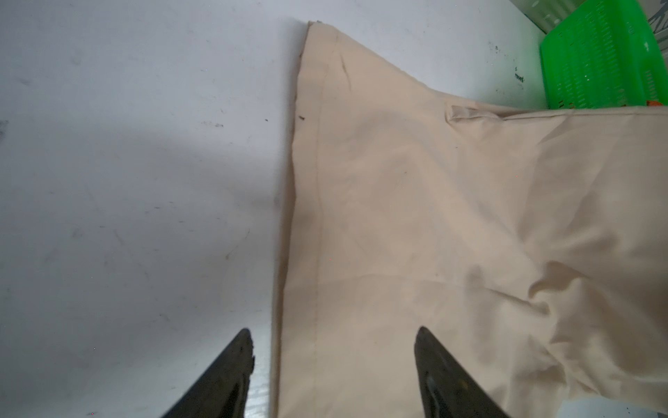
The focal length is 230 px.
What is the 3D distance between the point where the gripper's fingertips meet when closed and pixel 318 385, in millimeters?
73

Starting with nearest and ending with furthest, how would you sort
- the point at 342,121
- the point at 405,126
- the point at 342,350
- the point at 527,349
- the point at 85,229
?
the point at 85,229 → the point at 342,350 → the point at 342,121 → the point at 405,126 → the point at 527,349

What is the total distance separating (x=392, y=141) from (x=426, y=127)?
50 mm

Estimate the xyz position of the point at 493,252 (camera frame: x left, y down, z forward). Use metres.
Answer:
(-0.155, 0.044, 0.226)

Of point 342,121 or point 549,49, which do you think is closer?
point 342,121

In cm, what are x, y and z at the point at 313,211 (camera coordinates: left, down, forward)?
(1.2, 0.5, 15.5)

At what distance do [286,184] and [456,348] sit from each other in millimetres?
180

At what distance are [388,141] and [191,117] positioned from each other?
0.438 ft

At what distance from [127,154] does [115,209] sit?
1.06 inches

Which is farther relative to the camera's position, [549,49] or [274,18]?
[549,49]

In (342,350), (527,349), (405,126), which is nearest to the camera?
(342,350)

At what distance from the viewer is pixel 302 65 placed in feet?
0.545

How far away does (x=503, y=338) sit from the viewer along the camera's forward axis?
0.212 metres

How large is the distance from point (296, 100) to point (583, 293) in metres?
0.324

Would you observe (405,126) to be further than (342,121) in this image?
Yes

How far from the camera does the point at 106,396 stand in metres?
0.104

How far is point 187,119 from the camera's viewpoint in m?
0.135

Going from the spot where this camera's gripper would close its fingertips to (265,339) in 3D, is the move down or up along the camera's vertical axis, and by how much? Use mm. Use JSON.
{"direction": "down", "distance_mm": 23}

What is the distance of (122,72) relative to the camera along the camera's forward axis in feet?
0.407

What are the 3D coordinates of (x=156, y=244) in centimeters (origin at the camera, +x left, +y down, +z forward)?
(9.0, 1.9, 12.0)

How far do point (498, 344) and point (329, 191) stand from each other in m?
0.199

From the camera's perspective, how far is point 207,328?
0.410 ft

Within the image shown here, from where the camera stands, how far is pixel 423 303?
0.178m

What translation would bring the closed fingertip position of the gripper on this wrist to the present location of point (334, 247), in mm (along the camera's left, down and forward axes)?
(-2, -24, 62)

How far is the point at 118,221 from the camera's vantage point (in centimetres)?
11.4

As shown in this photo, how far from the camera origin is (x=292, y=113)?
0.538ft

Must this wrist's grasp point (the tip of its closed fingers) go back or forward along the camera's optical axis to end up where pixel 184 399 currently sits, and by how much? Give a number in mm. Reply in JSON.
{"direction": "back", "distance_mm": 32}
